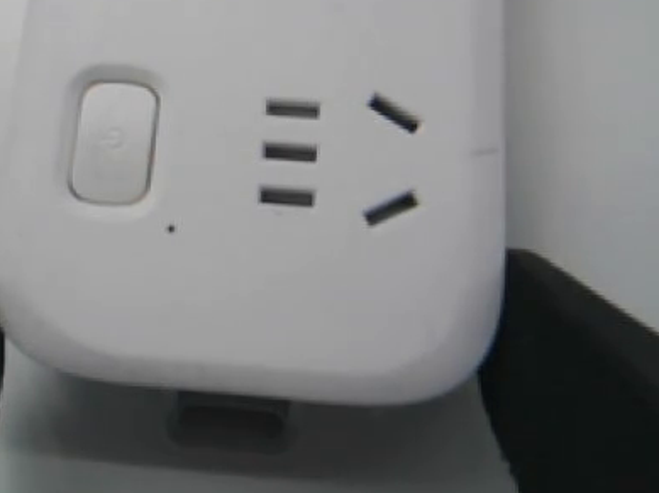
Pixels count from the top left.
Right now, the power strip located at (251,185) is 2.9 centimetres from the gripper tips.
